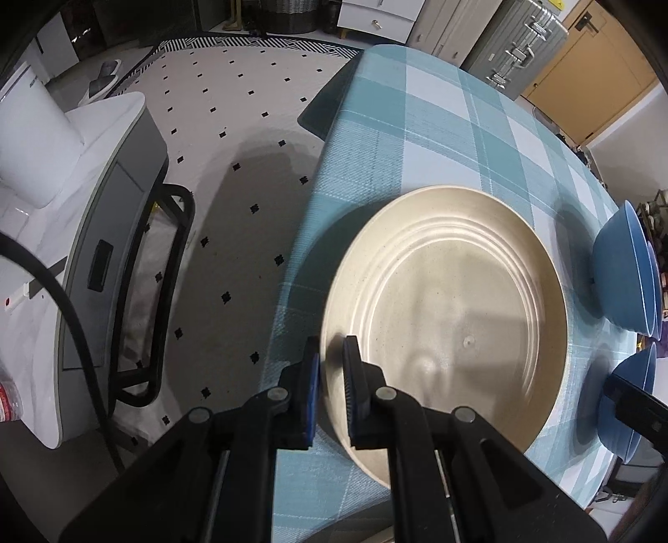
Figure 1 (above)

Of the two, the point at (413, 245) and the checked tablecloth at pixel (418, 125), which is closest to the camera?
the point at (413, 245)
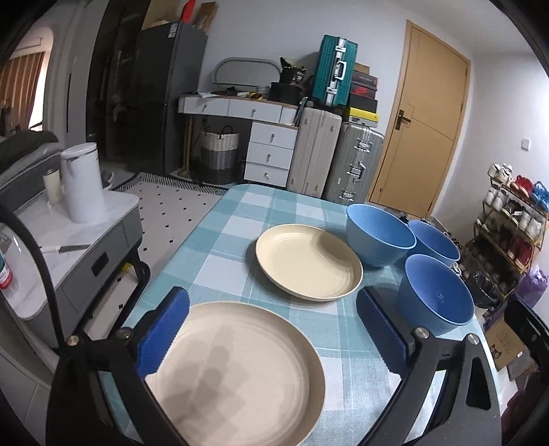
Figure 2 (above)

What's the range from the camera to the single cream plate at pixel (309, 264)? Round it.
about 38 centimetres
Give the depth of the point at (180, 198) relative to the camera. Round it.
about 140 centimetres
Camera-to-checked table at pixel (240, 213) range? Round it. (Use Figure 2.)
about 49 centimetres
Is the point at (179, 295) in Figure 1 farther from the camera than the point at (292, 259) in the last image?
yes
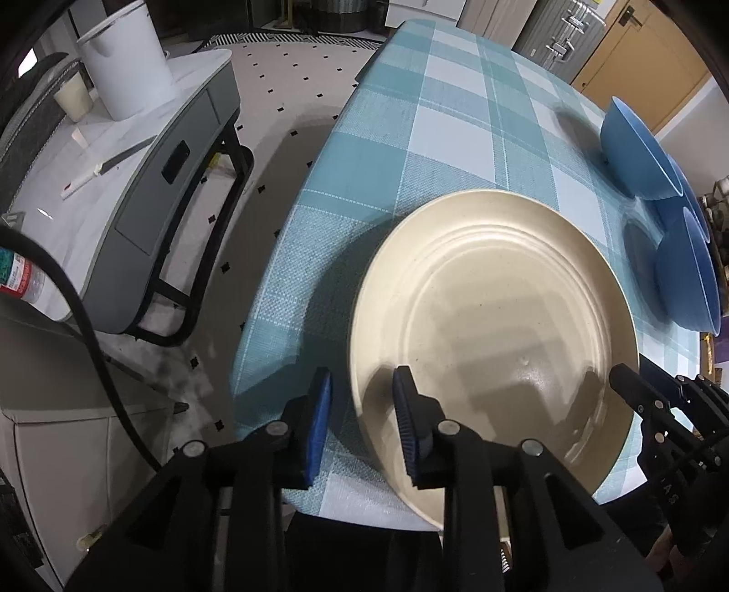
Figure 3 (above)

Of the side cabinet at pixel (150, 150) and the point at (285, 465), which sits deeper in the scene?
the side cabinet at pixel (150, 150)
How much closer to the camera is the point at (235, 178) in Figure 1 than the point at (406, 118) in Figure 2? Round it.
98 centimetres
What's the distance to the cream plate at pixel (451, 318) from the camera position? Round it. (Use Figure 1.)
about 15 centimetres
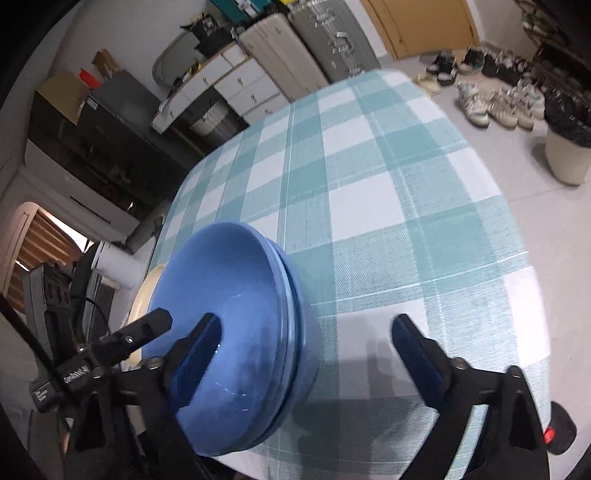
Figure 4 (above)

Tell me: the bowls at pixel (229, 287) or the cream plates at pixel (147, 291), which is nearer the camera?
the bowls
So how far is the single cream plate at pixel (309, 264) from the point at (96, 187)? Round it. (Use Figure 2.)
about 64 centimetres
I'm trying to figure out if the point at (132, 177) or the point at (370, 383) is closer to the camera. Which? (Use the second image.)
the point at (370, 383)
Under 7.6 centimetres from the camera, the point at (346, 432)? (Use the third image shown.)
no
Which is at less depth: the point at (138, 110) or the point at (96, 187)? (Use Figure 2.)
the point at (96, 187)
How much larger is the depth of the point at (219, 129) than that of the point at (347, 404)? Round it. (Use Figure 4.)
about 126 centimetres
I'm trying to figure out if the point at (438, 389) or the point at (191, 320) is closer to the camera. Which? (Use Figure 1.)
the point at (438, 389)
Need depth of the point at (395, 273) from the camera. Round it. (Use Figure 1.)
about 14 centimetres
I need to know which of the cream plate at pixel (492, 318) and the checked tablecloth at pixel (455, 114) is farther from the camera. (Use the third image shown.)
the checked tablecloth
